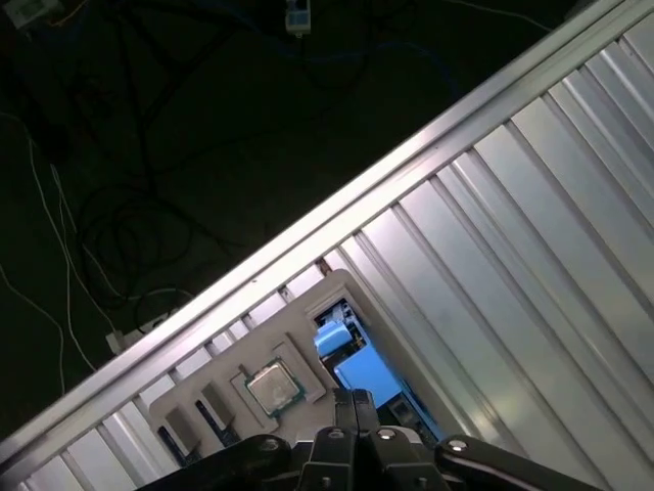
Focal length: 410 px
Question: Estimate how far from the lens the surface at <115, 105> is. Measure in meters. Just the number.
Answer: 1.201

Question: From this vantage point, how far off is the surface at <46, 19>, in meters? Just the number.
Answer: 1.198

Question: Depth comparison between the surface at <41, 309> and the surface at <449, 278>: which is farther?
Answer: surface at <41, 309>

